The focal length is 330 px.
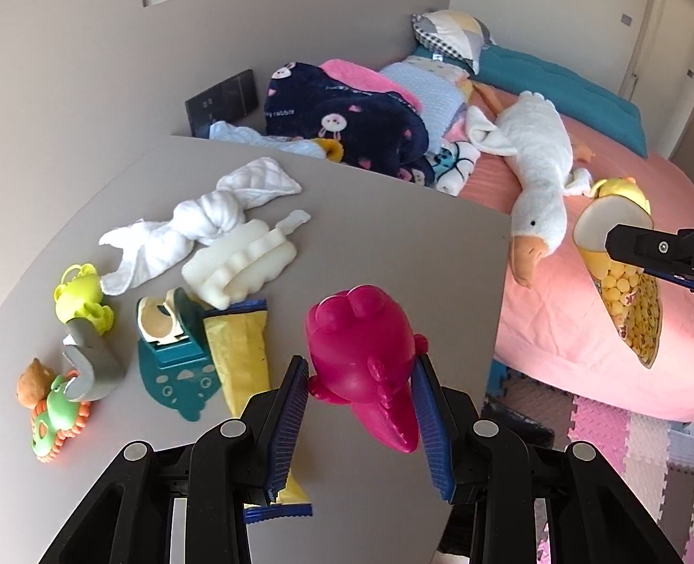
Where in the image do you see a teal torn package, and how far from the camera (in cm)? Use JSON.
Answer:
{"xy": [172, 364], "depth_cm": 21.3}

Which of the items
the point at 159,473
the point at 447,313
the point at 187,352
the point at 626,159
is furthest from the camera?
the point at 626,159

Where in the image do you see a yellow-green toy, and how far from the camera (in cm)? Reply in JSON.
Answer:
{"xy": [83, 300], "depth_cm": 21.4}

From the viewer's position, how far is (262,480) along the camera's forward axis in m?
0.063

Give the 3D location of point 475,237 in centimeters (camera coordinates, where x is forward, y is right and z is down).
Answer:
(29.9, 12.2, -4.3)

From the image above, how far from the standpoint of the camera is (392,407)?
108 millimetres

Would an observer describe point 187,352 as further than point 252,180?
No

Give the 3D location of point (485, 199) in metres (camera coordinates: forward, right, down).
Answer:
(0.765, 0.344, -0.208)

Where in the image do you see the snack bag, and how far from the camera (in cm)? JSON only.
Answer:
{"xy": [630, 300], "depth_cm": 12.9}

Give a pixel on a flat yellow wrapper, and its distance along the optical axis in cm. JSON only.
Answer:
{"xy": [239, 364], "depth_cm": 18.8}

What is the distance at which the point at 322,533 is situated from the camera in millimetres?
152

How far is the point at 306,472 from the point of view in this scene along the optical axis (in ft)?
0.575

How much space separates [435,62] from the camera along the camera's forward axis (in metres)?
1.270

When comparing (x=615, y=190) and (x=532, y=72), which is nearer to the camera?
(x=615, y=190)

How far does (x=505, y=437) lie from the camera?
0.223 feet

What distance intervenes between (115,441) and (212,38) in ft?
1.858

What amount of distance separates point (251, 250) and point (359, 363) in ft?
0.522

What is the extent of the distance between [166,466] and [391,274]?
22.5 centimetres

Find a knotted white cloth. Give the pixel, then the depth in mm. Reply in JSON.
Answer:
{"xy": [188, 224], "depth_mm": 248}

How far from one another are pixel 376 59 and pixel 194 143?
0.977 m

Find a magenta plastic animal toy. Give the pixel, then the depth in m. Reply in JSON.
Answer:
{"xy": [360, 337], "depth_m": 0.101}

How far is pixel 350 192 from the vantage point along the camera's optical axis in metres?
0.332

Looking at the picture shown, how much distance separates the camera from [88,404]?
17.5cm
